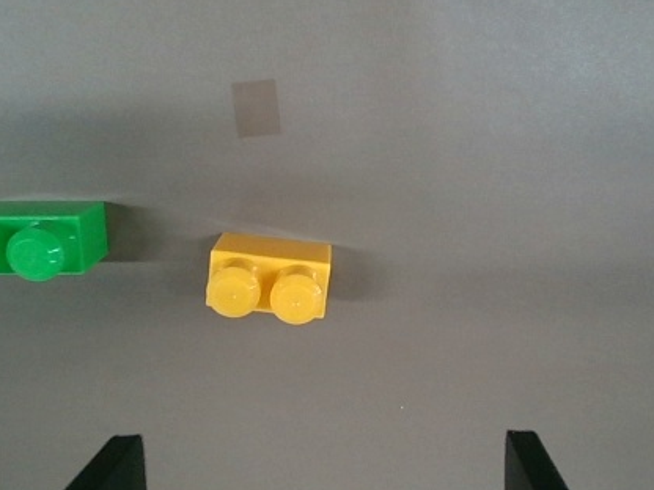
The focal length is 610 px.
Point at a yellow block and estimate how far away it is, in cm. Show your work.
Location: (258, 274)
Opposite edges: (210, 272), (327, 286)
Size in the image = √((327 − 210)² + (286 − 272)²) = 118 px
True size ≈ 6.0 cm
Depth = focal length × true size / size in the image = 610 × 6.0 / 118 = 31.0 cm
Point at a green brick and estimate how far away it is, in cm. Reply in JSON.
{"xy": [27, 239], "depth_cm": 28.4}
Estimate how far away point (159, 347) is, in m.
0.358
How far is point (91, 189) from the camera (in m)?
0.335
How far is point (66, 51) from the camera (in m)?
0.317
